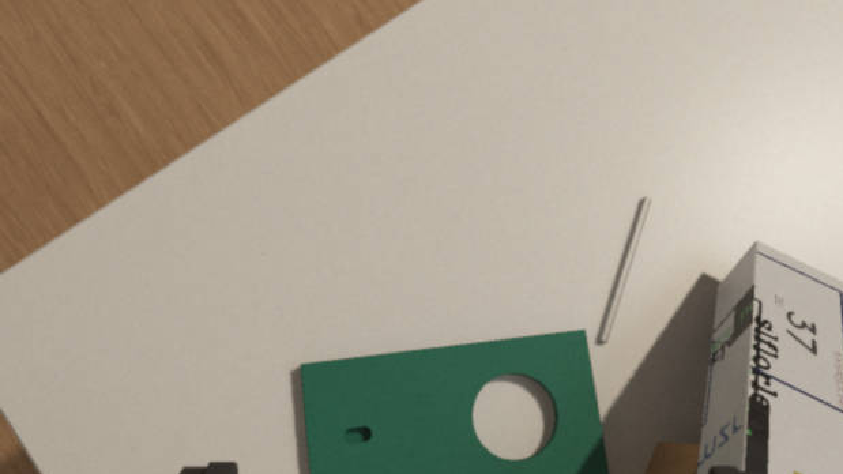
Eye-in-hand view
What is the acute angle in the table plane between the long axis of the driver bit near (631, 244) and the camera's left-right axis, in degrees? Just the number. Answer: 70
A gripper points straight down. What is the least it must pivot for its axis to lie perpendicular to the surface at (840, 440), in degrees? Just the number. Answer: 35
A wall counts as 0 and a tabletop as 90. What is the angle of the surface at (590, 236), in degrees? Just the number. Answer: 90
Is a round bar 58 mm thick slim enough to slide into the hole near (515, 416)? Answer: no
